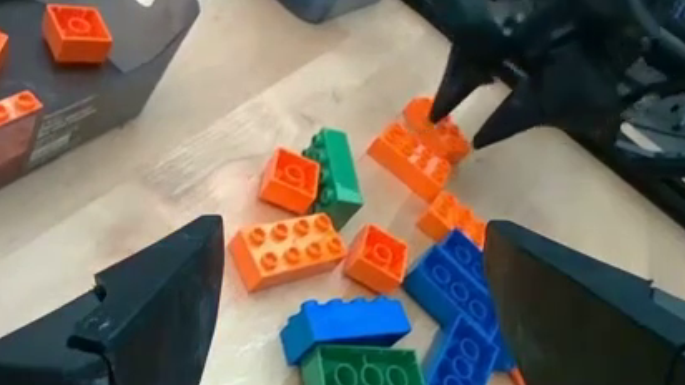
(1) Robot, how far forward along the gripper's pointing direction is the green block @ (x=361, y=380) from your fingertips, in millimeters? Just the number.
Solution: 125
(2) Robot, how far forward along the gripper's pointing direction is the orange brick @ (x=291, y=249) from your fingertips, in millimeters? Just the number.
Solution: 180
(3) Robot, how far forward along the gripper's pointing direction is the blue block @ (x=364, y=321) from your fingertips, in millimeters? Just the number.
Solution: 145
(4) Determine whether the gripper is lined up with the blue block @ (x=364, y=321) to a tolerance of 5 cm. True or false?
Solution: false
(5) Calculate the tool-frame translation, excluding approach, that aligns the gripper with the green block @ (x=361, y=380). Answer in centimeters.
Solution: right by 1.9 / down by 15.0
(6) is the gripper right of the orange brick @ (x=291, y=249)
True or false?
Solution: true
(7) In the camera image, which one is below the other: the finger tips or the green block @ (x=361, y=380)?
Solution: the green block @ (x=361, y=380)
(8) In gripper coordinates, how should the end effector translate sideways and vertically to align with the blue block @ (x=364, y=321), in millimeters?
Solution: right by 21 / down by 128
